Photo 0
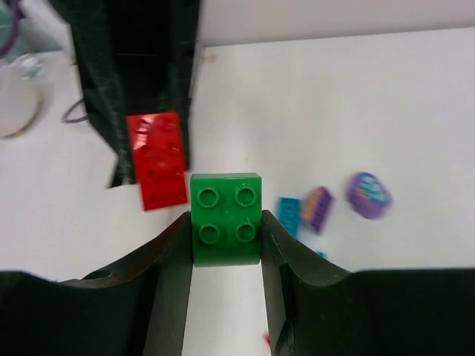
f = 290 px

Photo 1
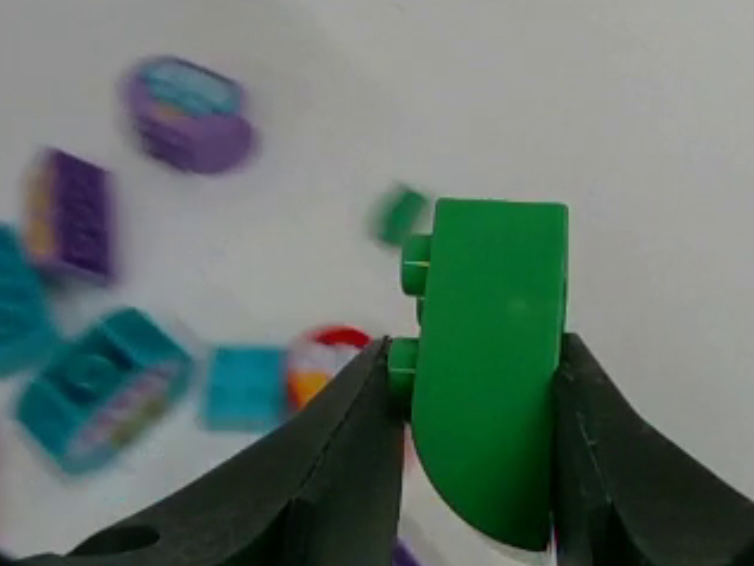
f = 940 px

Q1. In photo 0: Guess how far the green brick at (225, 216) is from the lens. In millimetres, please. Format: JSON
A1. {"estimate_mm": 131}

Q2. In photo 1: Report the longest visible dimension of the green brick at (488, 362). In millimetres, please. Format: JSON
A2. {"estimate_mm": 46}

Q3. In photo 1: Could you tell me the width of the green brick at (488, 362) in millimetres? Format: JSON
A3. {"estimate_mm": 23}

